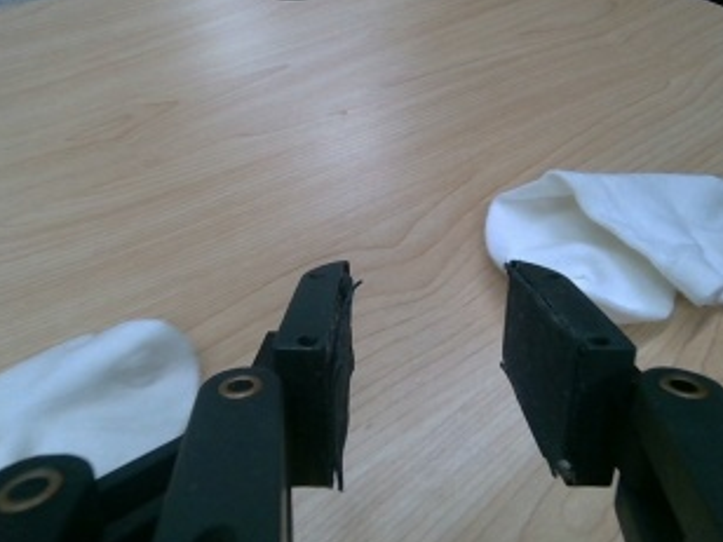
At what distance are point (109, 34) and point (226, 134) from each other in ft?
0.487

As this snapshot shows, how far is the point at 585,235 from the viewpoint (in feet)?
0.683

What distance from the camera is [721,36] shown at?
0.336m

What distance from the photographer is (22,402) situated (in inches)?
5.85

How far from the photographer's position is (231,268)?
208 millimetres

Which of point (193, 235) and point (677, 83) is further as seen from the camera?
point (677, 83)

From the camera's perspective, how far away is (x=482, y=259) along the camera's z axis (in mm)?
210

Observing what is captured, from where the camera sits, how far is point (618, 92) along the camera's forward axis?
29.2cm

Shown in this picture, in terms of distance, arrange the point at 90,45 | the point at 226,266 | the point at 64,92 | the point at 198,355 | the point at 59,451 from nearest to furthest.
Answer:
1. the point at 59,451
2. the point at 198,355
3. the point at 226,266
4. the point at 64,92
5. the point at 90,45

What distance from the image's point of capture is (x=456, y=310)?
194 millimetres

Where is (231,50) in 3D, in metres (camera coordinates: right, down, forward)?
(-0.083, -0.141, 0.325)

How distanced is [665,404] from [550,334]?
21mm

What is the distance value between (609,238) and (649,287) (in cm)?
2.5

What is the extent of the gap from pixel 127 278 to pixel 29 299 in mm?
37

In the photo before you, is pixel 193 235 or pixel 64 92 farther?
pixel 64 92

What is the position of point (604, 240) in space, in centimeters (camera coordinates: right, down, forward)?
(10.0, -1.3, 20.6)

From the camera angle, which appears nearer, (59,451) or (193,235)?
(59,451)

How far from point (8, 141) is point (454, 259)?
23.4 centimetres

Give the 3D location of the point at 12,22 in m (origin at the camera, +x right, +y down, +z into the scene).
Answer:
(-0.238, -0.170, 0.350)

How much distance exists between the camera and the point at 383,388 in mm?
174

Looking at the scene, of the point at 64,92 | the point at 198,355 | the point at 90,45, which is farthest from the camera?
the point at 90,45

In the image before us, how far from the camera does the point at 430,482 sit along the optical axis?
15.4 centimetres

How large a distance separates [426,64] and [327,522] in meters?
0.264
